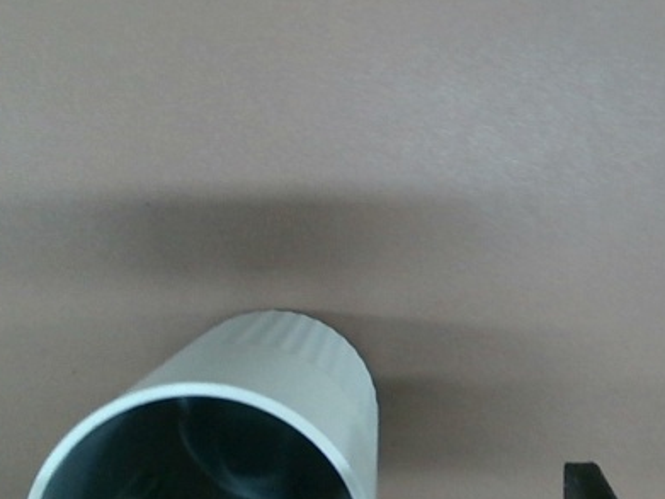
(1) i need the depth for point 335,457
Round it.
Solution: 14 cm.
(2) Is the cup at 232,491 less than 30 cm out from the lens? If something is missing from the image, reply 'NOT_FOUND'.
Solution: Yes.
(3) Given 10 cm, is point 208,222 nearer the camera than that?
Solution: No.
